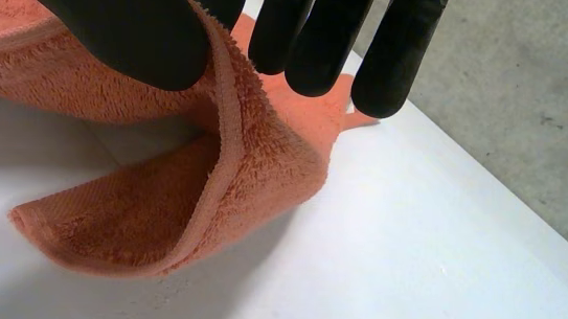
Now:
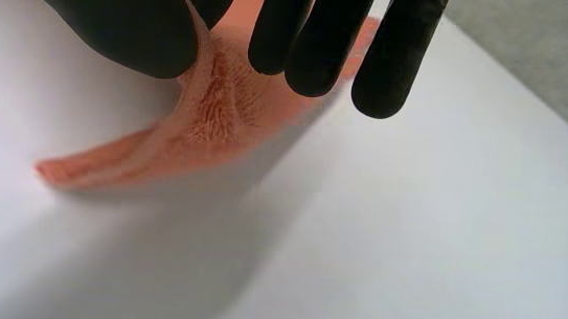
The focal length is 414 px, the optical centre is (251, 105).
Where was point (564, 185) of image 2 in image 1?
[567, 295]
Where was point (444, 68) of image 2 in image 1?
[426, 159]
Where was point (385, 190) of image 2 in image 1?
[398, 312]
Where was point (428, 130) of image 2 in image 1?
[428, 230]
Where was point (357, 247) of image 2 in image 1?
out of view
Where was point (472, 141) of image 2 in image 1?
[471, 243]
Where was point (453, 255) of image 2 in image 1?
out of view
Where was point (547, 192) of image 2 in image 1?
[556, 306]
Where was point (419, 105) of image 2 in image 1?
[414, 199]
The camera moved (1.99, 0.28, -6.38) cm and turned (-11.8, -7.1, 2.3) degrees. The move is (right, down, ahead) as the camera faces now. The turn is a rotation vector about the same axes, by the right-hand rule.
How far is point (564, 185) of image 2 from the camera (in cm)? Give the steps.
Same point in image 1: (567, 295)
Lens distortion: small
Without the rotation = (567, 295) rotated by (11.8, 7.1, -2.3) degrees = (636, 200)
Disparity in x = 636 - 564 = 72 px
Pixels from centre = 636 - 251 = 385 px
Depth = (focal length * move right - pixels from centre * move ahead) / disparity = (414 * 1.99 - 385 * (-6.38)) / 72 = (823.86 - (-2456.3)) / 72 = 3280.16 / 72 = 45.6 cm
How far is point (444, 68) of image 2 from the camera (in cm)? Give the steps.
Same point in image 1: (426, 159)
Lens distortion: small
Without the rotation = (426, 159) rotated by (11.8, 7.1, -2.3) degrees = (490, 65)
Disparity in x = 490 - 444 = 46 px
Pixels from centre = 490 - 251 = 239 px
Depth = (focal length * move right - pixels from centre * move ahead) / disparity = (414 * 1.99 - 239 * (-6.38)) / 46 = (823.86 - (-1524.82)) / 46 = 2348.68 / 46 = 51.1 cm
